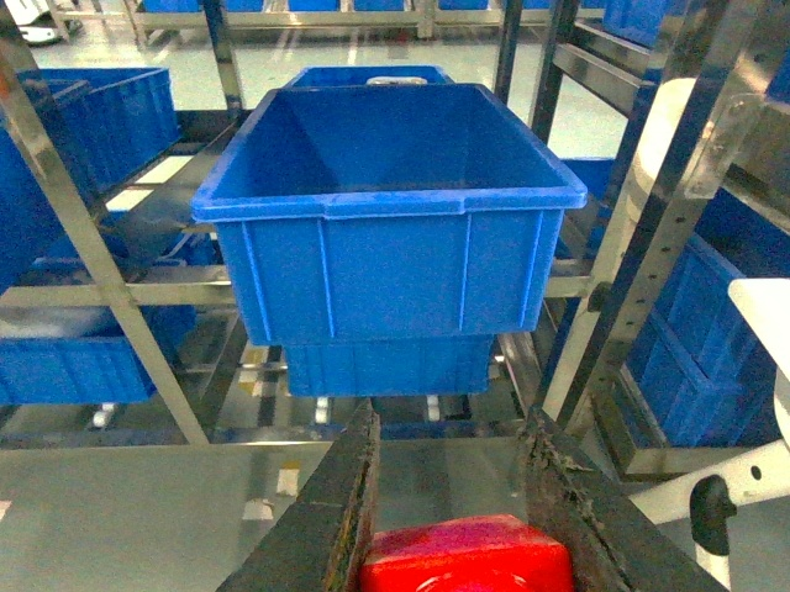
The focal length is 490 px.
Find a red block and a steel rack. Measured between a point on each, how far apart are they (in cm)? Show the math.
Red block: pixel (465, 558), depth ≈ 7.2 cm
Steel rack: pixel (105, 271), depth ≈ 62.6 cm
Gap across the image ≈ 40.0 cm
Depth gap = 62.6 − 7.2 = 55.4 cm
Distance = √(gap across the image² + depth gap²) = √(40.0² + 55.4²) = 68.3 cm
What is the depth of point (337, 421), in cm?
124.6
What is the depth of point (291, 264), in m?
0.46
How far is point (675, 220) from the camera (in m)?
0.65
